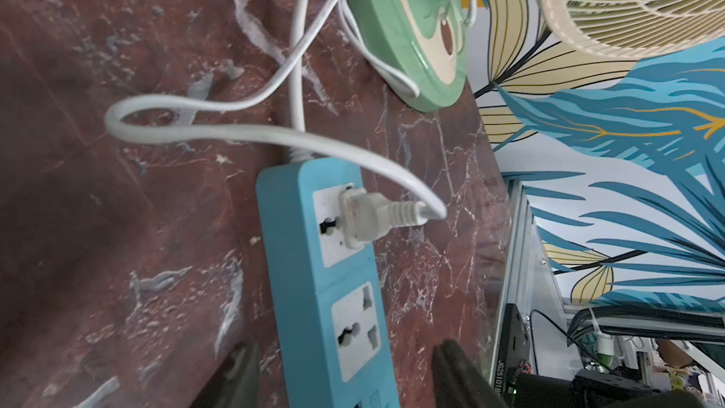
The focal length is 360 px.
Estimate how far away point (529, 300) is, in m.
0.508
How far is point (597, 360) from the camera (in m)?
0.701
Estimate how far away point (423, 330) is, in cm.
28.4
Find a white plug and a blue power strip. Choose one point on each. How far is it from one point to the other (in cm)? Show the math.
White plug: at (372, 214), depth: about 17.3 cm
Blue power strip: at (326, 287), depth: about 16.4 cm
Offset in the image plane: about 3.7 cm
Depth offset = 17.3 - 16.4 = 0.9 cm
Distance = sqrt(offset in the image plane^2 + depth offset^2) = sqrt(3.7^2 + 0.9^2) = 3.8 cm
